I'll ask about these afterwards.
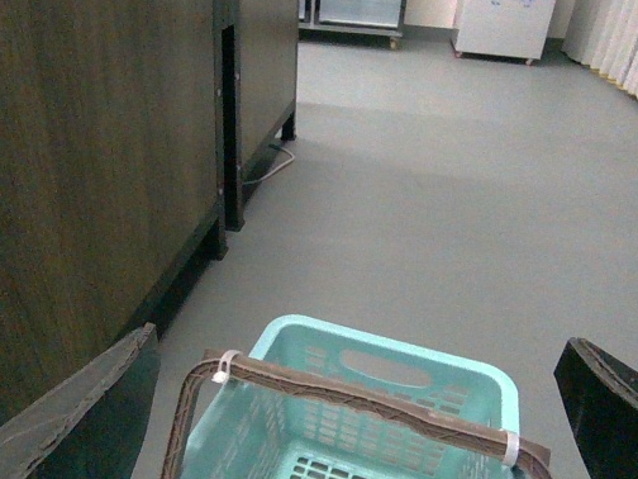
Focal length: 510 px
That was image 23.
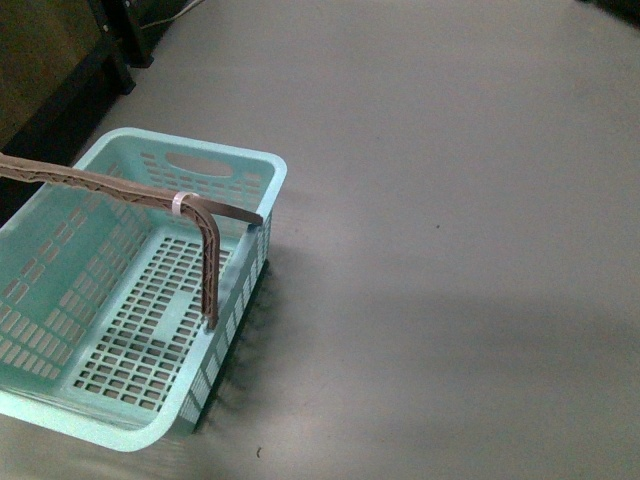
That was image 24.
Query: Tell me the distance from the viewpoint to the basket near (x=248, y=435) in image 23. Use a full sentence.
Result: Measured from the camera, the basket near (x=248, y=435) in image 23 is 543 millimeters away.
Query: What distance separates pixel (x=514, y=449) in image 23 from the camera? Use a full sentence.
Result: The range from the camera to pixel (x=514, y=449) in image 23 is 315 millimeters.
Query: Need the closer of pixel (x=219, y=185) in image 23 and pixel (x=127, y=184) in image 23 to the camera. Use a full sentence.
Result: Of pixel (x=127, y=184) in image 23 and pixel (x=219, y=185) in image 23, the one nearer the lens is pixel (x=127, y=184) in image 23.
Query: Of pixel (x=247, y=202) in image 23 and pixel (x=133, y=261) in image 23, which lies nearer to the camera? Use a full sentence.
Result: Between pixel (x=133, y=261) in image 23 and pixel (x=247, y=202) in image 23, the nearer to the camera turns out to be pixel (x=133, y=261) in image 23.
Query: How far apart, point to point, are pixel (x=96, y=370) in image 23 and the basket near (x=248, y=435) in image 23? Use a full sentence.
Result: The Euclidean distance from pixel (x=96, y=370) in image 23 to the basket near (x=248, y=435) in image 23 measures 498 millimeters.
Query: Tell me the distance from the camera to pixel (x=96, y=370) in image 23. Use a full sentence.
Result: Pixel (x=96, y=370) in image 23 lies at roughly 84 millimeters from the camera.
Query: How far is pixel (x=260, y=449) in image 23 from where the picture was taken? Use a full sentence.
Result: Judging by eye, pixel (x=260, y=449) in image 23 is 583 millimeters from the camera.
